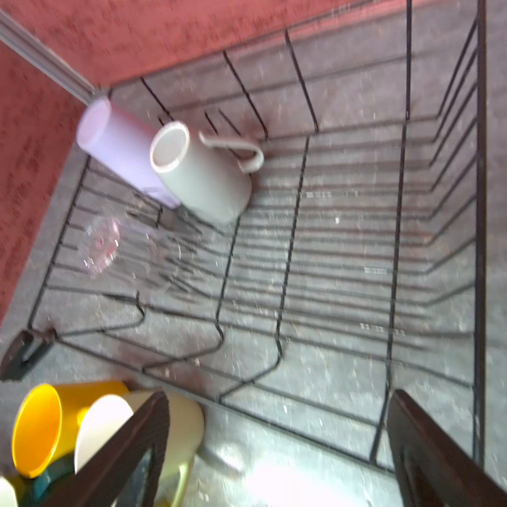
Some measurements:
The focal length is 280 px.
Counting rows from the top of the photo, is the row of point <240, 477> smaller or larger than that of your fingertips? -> larger
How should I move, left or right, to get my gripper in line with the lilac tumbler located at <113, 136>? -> left
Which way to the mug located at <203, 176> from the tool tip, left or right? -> left
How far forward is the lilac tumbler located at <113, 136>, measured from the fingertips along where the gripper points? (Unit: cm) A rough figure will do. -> approximately 27 cm
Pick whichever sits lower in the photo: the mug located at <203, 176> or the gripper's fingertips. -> the gripper's fingertips
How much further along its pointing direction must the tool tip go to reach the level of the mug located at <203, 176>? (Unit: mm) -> approximately 236 mm
